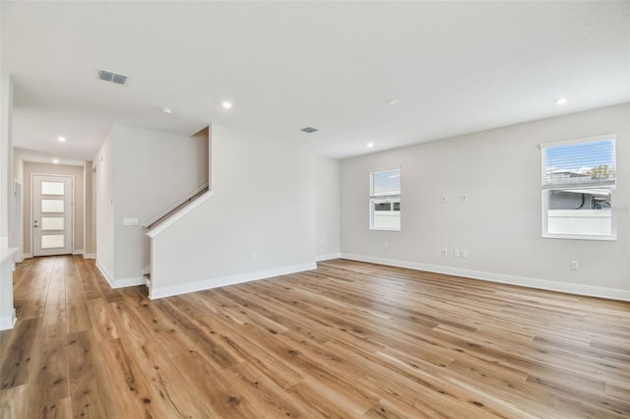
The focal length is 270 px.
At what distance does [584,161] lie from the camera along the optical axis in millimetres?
4121

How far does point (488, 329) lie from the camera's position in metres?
2.87

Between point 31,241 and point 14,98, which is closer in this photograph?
point 14,98

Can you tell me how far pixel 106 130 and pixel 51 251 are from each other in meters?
5.61

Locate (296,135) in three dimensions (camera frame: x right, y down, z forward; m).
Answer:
(-0.35, -1.43, 5.26)

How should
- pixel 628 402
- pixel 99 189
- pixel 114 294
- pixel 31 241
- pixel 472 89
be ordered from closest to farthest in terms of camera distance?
pixel 628 402 → pixel 472 89 → pixel 114 294 → pixel 99 189 → pixel 31 241

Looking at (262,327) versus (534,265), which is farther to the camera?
(534,265)

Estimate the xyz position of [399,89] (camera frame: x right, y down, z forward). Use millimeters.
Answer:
(1014, -1441, 3303)

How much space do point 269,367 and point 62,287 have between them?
176 inches

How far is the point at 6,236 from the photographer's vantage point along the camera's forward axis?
2785 mm

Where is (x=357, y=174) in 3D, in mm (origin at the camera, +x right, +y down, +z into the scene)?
(1121, -915, 7180)

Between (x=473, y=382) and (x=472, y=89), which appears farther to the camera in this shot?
(x=472, y=89)

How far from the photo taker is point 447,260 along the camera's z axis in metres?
5.47

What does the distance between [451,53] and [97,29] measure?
301 cm

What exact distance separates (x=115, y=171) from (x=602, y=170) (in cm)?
750

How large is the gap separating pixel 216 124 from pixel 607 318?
19.2 ft

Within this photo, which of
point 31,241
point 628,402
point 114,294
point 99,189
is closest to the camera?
point 628,402

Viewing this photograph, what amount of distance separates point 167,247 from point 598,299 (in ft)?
20.5

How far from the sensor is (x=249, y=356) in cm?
232

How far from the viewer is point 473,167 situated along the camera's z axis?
16.9 feet

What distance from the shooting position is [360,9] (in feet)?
6.54

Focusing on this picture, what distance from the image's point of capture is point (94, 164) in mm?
7406

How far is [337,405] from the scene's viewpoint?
171 cm
